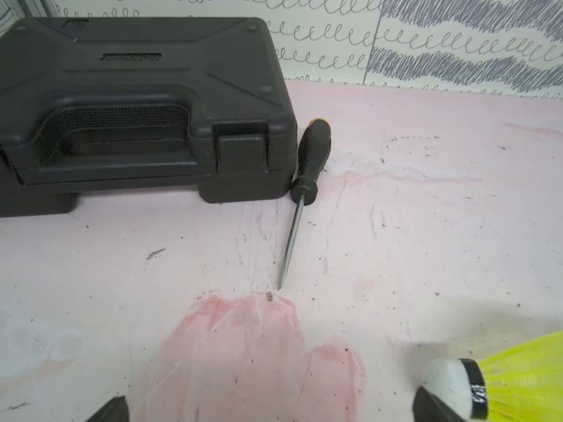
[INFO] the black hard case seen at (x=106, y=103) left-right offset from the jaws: left: 10.9 centimeters
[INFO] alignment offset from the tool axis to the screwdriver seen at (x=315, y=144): right: 3.5 centimeters / up: 5.0 centimeters
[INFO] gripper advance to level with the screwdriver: 18.8 centimeters
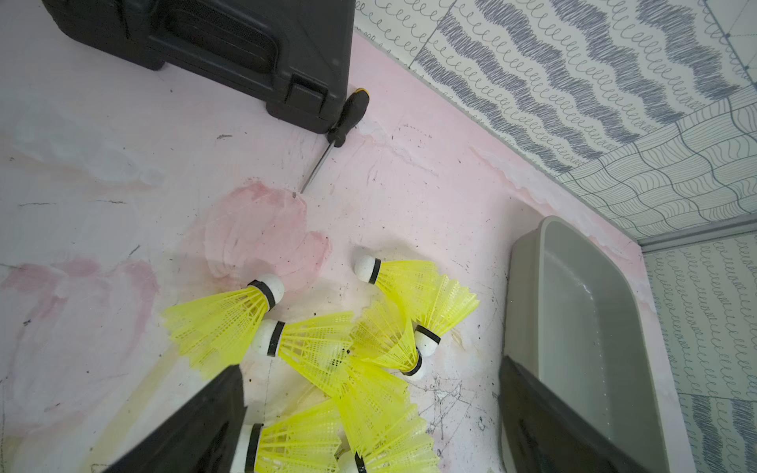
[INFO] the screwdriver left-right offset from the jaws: left: 2.3 centimeters
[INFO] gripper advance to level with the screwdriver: 28.3 centimeters
